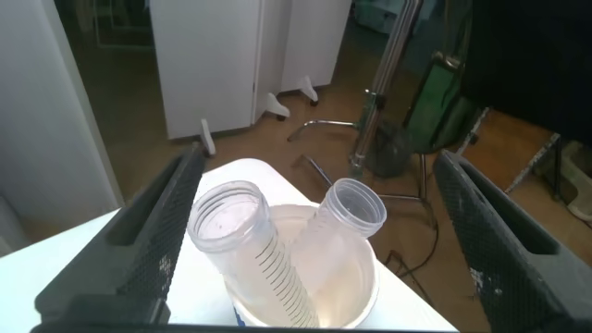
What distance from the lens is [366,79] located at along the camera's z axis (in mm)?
2250

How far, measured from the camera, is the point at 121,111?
1.52 metres

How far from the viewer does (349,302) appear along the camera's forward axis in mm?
137

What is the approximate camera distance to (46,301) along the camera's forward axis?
0.201 feet

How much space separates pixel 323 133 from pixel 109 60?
142.8 cm

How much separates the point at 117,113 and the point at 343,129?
1184 millimetres

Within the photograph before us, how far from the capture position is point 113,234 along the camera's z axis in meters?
0.08

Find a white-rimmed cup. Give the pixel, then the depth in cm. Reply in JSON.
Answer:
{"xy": [364, 296], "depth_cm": 13.8}

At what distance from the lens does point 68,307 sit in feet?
0.20

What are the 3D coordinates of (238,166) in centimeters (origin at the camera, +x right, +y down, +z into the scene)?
(-5.8, -0.3, 31.5)

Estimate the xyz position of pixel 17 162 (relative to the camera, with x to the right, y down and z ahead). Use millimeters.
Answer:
(-730, -19, 784)

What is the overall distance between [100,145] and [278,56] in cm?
101.3

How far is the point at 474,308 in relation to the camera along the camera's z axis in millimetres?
1023

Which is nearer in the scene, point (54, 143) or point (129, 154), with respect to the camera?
point (54, 143)

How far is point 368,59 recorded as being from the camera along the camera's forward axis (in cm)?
253.4

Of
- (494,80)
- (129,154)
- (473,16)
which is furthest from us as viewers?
(129,154)

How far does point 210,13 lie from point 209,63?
0.614 feet

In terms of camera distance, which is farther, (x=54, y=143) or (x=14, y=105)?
(x=54, y=143)
